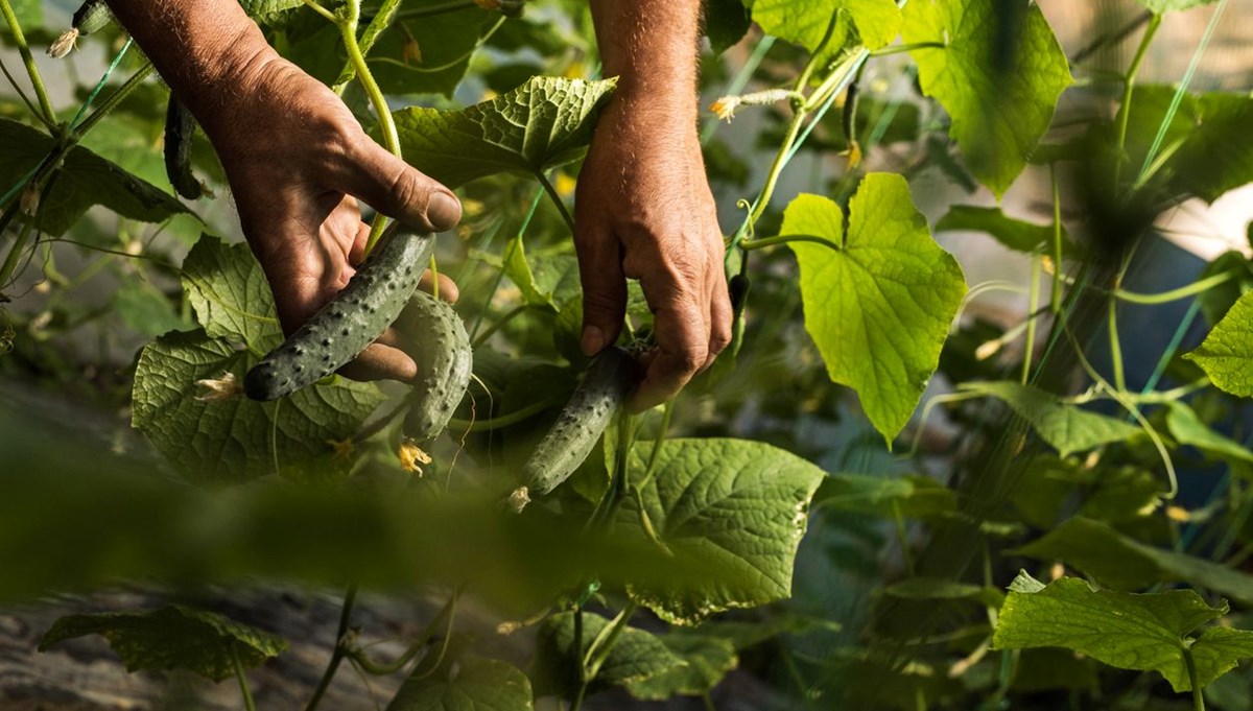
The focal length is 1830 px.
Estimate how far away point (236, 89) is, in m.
0.834
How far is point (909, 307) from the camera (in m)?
1.138
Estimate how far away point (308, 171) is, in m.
0.818
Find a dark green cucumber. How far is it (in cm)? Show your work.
Position in the image: (346, 318)
Endpoints: (253, 398), (433, 236)
Apparent span = sqrt((433 - 253)**2 + (398 - 236)**2) = 242 px
Real span ~ 10.3 cm
Depth = focal length * real span / apparent span = 1830 * 10.3 / 242 = 77.9 cm
